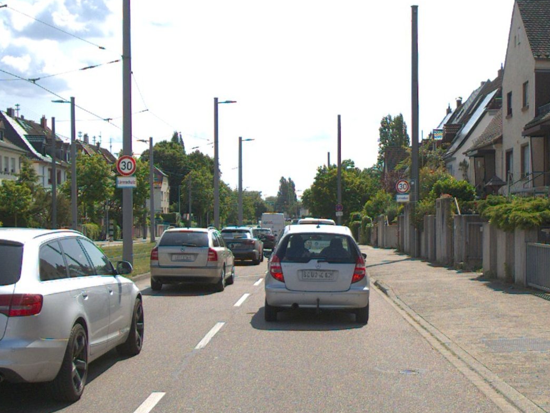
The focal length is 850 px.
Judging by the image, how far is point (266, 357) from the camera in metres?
10.1

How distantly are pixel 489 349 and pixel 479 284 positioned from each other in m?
10.5

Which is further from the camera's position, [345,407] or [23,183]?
[23,183]

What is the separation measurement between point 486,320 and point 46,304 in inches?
357

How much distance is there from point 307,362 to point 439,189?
3031 centimetres

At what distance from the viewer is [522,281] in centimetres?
1997

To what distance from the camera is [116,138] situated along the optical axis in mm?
26006

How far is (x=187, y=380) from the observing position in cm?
873

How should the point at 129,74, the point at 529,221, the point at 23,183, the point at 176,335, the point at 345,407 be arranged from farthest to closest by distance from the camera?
the point at 23,183
the point at 129,74
the point at 529,221
the point at 176,335
the point at 345,407

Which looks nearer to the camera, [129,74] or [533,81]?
[129,74]

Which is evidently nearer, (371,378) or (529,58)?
(371,378)

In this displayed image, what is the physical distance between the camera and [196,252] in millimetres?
19369

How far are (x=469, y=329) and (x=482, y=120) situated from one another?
43.9m

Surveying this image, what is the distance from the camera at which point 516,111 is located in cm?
3861

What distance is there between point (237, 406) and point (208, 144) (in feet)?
149

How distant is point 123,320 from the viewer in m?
9.67

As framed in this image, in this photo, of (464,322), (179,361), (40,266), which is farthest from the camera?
(464,322)

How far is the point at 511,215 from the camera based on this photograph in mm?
20107

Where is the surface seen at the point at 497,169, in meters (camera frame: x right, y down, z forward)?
(11.31, -1.78, 42.67)

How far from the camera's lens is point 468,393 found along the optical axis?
797 cm

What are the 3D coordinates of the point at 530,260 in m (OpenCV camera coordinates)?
(5.93, 1.19, 19.44)

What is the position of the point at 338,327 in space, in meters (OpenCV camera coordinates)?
(1.00, 1.81, 13.33)

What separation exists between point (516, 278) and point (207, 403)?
14.6m
